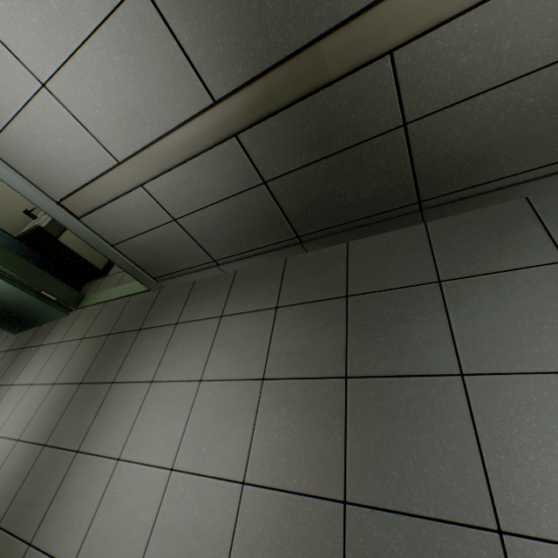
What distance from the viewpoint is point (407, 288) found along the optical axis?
1551 millimetres

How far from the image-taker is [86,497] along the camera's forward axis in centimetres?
175

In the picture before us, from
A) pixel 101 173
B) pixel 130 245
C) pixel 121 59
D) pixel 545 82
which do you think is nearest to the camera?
pixel 545 82

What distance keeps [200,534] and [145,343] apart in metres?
1.56

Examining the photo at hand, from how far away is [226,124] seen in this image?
146 centimetres

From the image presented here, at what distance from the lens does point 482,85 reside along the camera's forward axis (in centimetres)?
120

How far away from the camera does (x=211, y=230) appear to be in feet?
7.07

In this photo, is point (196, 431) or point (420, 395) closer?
point (420, 395)

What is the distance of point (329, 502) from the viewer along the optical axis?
3.73 ft

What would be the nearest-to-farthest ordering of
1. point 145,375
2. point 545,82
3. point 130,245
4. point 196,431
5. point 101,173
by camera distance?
1. point 545,82
2. point 196,431
3. point 101,173
4. point 145,375
5. point 130,245

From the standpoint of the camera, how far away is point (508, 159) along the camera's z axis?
1418 mm

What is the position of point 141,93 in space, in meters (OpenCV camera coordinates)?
(-0.71, -0.96, 1.45)

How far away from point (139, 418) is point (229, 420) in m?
0.79

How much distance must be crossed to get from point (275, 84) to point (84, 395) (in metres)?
2.80

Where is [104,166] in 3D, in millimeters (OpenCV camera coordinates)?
(-1156, -741, 1845)

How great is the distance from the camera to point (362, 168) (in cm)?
158

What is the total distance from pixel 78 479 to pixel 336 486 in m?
1.81

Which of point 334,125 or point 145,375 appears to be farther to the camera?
point 145,375

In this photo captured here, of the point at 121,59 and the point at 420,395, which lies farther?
the point at 121,59

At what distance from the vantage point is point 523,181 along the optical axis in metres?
1.49

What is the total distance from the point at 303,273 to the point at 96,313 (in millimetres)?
2751

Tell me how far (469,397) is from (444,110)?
1.27 metres

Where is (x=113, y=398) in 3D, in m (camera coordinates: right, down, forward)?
(-1.31, 0.95, 2.21)
